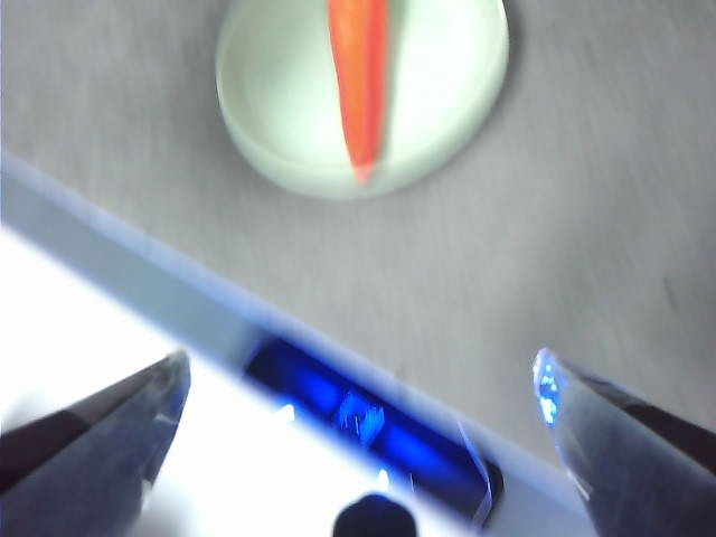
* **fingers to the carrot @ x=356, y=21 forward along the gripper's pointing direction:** 26.4 centimetres.
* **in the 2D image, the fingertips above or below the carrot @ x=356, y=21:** Below.
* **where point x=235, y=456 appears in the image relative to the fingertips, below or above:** Below.
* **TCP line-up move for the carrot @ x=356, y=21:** 0.6 centimetres left and 10.3 centimetres up.
